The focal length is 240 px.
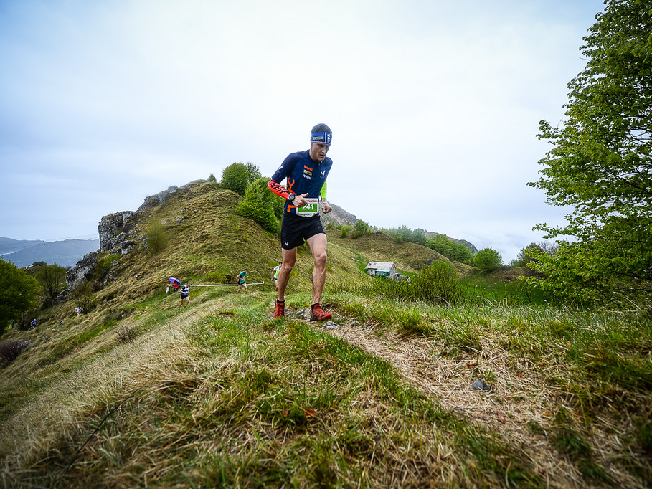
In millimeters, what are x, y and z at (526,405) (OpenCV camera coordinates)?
(1552, 1247, 1834)

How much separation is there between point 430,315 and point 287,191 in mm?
3592

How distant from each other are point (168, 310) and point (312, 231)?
50.3 ft

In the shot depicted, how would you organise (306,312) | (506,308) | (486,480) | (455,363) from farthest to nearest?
(306,312), (506,308), (455,363), (486,480)

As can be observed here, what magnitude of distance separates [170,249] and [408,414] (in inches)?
1400

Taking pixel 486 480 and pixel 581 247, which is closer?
pixel 486 480

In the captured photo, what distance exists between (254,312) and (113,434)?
14.5ft

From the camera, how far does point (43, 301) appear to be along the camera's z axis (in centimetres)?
4099

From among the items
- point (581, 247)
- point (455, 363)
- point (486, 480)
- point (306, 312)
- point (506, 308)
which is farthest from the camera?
point (581, 247)

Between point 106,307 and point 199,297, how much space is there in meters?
13.0

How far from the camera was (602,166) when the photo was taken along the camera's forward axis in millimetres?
7411

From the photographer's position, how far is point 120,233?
41.8 metres

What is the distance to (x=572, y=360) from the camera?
203cm

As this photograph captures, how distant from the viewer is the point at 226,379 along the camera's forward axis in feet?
7.05

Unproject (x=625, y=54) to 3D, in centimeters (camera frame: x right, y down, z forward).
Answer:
(933, -593, 729)

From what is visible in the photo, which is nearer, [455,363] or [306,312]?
[455,363]

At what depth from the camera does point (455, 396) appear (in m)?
2.11

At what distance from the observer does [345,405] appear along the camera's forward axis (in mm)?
1889

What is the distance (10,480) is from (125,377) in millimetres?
901

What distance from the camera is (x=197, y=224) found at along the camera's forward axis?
3573cm

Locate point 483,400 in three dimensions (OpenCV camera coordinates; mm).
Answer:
(1349, 1331, 2029)

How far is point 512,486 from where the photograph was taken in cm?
123

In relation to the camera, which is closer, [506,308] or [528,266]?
[506,308]
